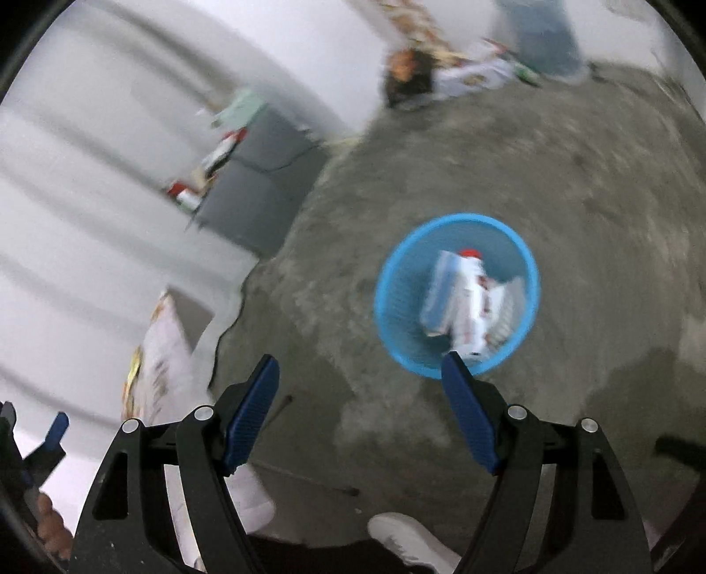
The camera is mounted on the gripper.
Depth to pixel [427, 347], please.
385 mm
Based on this photo, what's the distance between pixel [505, 138] and pixel [412, 271]?
572 mm
Which lies at a shorter distance from the camera: pixel [505, 138] or pixel [380, 511]?
pixel [380, 511]
Estimate the camera's range to pixel [412, 271].
435 mm
the depth at pixel [425, 287]?
446 mm
